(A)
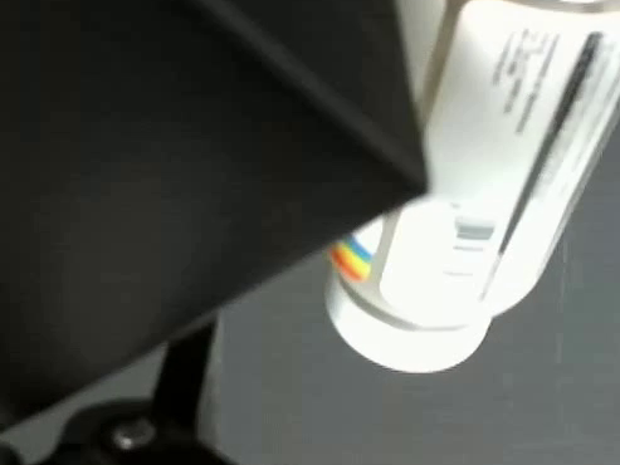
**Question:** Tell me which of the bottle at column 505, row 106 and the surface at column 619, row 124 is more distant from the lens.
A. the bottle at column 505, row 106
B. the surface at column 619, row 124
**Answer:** B.

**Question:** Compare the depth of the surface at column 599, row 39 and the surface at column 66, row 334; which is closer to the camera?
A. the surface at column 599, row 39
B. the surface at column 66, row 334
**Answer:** B.

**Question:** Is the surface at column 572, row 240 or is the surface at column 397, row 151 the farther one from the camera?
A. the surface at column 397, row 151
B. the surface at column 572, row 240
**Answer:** B.

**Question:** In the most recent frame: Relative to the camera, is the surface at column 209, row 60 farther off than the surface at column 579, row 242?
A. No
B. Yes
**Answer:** A.

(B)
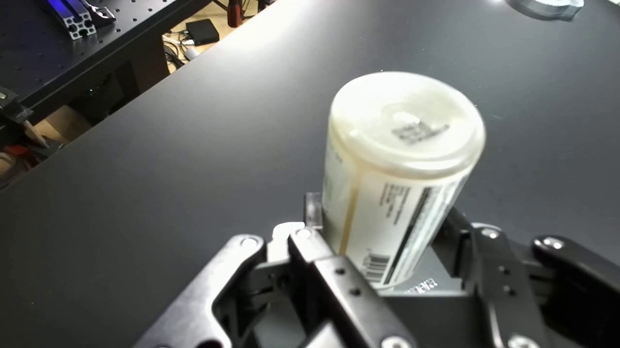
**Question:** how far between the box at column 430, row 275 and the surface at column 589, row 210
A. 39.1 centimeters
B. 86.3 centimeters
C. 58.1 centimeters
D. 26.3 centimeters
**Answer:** D.

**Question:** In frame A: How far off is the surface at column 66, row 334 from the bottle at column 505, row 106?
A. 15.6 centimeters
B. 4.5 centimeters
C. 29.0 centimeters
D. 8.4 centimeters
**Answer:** D.

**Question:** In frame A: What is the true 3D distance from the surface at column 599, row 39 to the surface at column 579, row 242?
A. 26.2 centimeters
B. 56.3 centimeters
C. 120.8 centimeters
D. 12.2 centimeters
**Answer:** D.

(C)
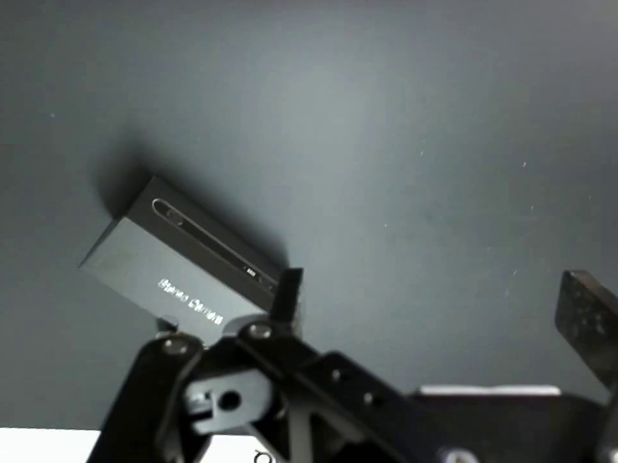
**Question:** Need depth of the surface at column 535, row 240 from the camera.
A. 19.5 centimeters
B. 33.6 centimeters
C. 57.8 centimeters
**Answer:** C.

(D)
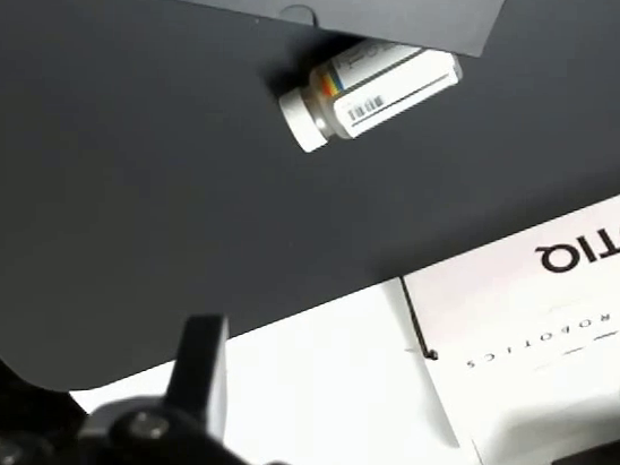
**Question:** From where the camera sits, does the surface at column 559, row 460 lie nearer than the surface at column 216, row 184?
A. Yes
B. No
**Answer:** B.

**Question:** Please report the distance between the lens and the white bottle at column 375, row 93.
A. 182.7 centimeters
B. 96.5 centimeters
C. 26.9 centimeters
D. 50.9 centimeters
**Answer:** D.

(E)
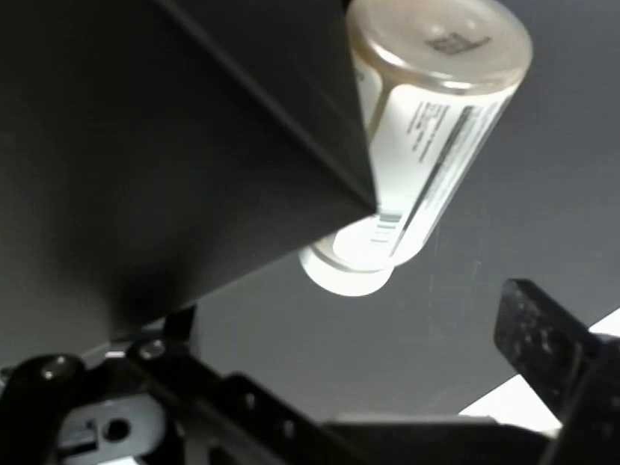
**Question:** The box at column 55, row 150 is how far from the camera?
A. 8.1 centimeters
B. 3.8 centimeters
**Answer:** A.

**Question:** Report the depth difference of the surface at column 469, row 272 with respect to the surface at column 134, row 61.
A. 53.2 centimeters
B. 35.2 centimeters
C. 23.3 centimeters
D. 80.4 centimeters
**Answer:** C.

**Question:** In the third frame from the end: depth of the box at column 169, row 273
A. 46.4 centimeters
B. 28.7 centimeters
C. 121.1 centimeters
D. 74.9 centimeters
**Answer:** A.

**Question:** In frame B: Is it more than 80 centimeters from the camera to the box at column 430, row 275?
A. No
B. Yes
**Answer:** A.

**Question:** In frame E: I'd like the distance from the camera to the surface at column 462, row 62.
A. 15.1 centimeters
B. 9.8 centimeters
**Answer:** A.

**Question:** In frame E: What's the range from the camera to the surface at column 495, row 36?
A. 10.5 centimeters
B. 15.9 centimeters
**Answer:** B.

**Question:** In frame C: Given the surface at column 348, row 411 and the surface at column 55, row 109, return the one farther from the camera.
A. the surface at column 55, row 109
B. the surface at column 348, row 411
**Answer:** A.

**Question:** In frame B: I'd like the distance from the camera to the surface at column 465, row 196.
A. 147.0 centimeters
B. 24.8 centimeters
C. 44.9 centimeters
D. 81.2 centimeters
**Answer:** C.

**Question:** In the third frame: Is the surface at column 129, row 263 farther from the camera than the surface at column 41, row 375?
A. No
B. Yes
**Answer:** A.

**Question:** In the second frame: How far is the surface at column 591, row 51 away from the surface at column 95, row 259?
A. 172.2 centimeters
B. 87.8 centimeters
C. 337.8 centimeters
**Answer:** B.

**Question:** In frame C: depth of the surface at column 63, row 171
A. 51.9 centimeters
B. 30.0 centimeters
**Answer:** A.

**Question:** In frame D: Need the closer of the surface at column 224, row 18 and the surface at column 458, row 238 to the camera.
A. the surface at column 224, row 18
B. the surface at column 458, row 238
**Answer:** A.

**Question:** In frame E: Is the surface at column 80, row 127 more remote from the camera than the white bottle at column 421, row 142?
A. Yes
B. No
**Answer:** B.

